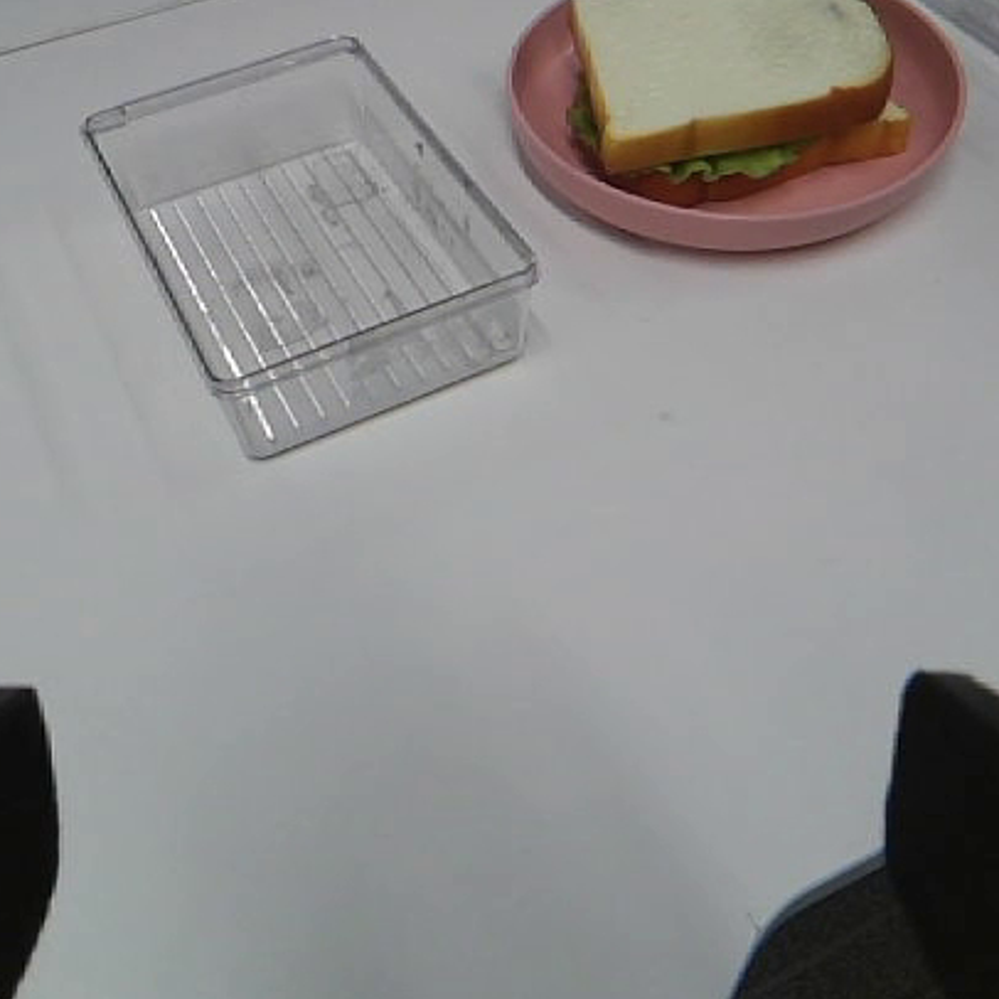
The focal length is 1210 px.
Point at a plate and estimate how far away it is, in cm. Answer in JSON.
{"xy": [830, 202], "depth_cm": 54.0}
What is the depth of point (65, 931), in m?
0.355
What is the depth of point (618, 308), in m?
0.514
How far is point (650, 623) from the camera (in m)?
0.413
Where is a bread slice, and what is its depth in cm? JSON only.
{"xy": [709, 62], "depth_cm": 53.3}
